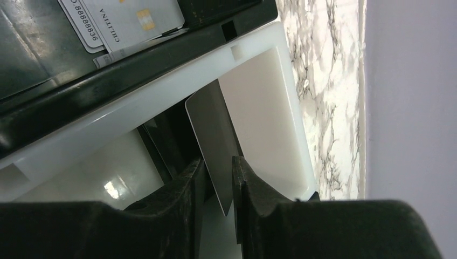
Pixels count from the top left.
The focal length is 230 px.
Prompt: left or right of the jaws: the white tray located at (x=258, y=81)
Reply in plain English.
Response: Right, as far as I can tell.

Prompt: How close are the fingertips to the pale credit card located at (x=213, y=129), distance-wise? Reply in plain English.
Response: 3.0 cm.

